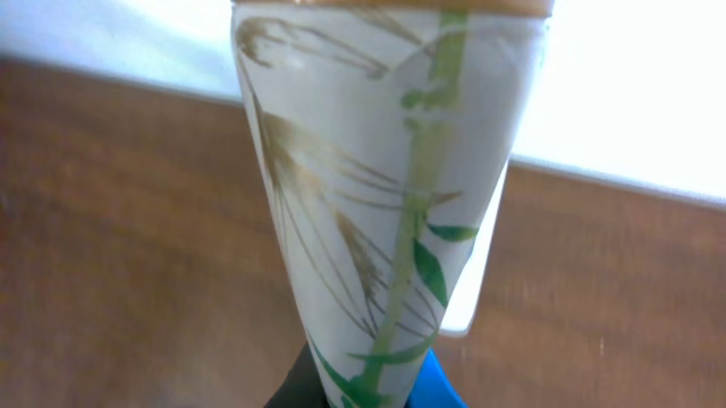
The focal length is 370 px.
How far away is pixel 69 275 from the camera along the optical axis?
1.062 feet

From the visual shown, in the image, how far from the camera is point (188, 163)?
35.0cm

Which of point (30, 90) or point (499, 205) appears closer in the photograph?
point (499, 205)

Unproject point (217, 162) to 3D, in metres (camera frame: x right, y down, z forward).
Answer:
(-0.133, -0.037, 0.343)

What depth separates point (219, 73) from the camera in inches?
13.92

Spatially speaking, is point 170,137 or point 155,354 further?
point 170,137

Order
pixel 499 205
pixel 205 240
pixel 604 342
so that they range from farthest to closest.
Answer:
pixel 205 240 → pixel 499 205 → pixel 604 342

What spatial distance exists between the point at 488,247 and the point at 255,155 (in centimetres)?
21.4

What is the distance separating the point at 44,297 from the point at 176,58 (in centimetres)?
24.8

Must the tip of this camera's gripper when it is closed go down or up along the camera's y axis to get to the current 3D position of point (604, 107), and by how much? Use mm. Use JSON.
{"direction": "up", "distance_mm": 94}

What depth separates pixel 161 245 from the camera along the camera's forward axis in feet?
1.044

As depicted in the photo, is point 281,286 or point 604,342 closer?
point 604,342

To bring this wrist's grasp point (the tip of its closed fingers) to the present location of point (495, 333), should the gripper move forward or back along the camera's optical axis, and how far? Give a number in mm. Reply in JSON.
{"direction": "forward", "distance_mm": 144}

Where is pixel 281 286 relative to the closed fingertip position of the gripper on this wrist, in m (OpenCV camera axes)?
(-0.059, 0.029, 0.186)

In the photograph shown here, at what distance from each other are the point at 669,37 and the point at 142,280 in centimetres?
38.8

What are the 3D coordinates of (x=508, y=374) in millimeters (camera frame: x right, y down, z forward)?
(93, 107, 227)

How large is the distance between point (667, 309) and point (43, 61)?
688mm

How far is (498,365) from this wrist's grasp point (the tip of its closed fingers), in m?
0.175

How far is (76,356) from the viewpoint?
0.952 ft

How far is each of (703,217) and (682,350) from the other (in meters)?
0.091

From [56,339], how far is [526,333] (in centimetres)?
36.4

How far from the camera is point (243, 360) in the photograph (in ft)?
0.864

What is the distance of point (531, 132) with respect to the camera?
0.262 meters

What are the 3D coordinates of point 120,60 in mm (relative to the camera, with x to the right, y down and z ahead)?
(-262, -156, 400)

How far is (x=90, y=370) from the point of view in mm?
283

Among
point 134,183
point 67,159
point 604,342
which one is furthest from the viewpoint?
point 67,159

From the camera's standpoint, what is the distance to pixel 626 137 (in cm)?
23.8
